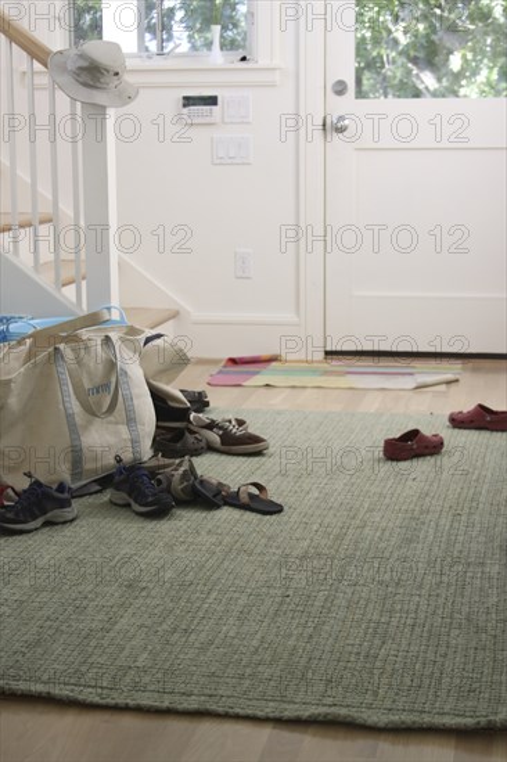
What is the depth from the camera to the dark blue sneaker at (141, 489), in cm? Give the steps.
Edge pixels: (110, 483), (173, 504)
Physical size parallel to the image plane ≈ 15.5 cm
Apparent size = sqrt((173 - 110)^2 + (504 - 483)^2) = 66 px
Focal length ≈ 1170 px
Distance from the camera = focal length * physical size / apparent size = 1170 * 15.5 / 66 = 274.8 cm
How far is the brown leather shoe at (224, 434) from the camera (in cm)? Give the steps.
Edge pixels: (192, 431), (267, 440)
Physical size parallel to the image plane ≈ 21.1 cm
Apparent size = sqrt((267 - 192)^2 + (440 - 431)^2) = 76 px
Distance from the camera = focal length * physical size / apparent size = 1170 * 21.1 / 76 = 324.8 cm
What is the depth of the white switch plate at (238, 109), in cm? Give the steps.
Edge pixels: (237, 93), (237, 124)
Physical size parallel to the image plane ≈ 12.3 cm
Apparent size = 124 - 93 = 31 px
Distance from the camera = focal length * physical size / apparent size = 1170 * 12.3 / 31 = 464.2 cm
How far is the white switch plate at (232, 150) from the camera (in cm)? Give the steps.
Edge pixels: (211, 150), (252, 150)
Physical size parallel to the image plane ≈ 16.7 cm
Apparent size = 252 - 211 = 41 px
Distance from the camera = focal length * physical size / apparent size = 1170 * 16.7 / 41 = 476.6 cm
